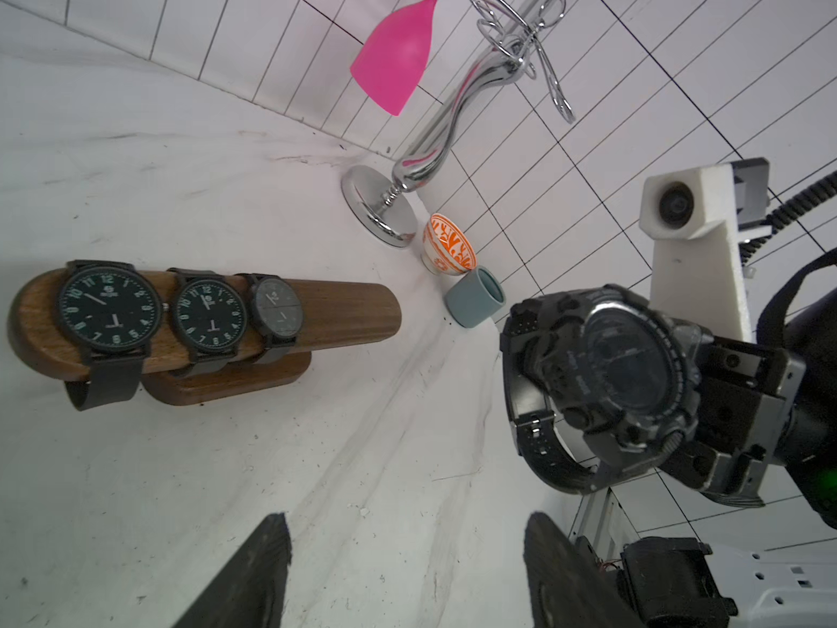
The lateral shift required before the jaws line up with the slim black watch at [275, 307] is 8 centimetres left.
The fingertips would come level with the slim black watch at [275, 307] after a forward move of 15 centimetres.
